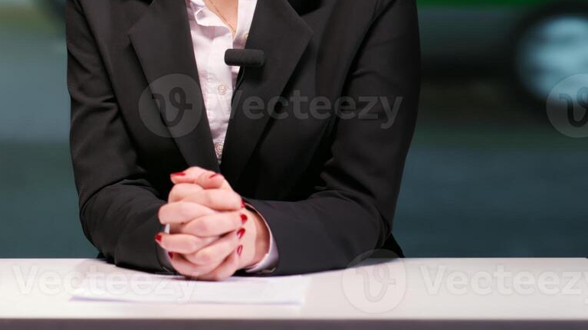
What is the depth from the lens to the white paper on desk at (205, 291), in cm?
451.7
